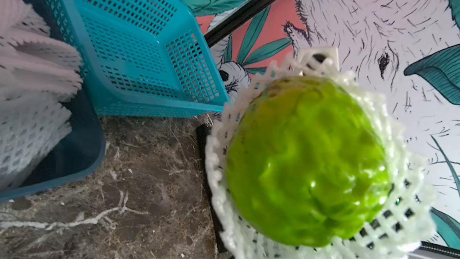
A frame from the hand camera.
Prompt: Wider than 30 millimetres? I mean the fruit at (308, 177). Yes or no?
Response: Yes

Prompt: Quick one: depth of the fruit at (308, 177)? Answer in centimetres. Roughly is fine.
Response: 9 centimetres

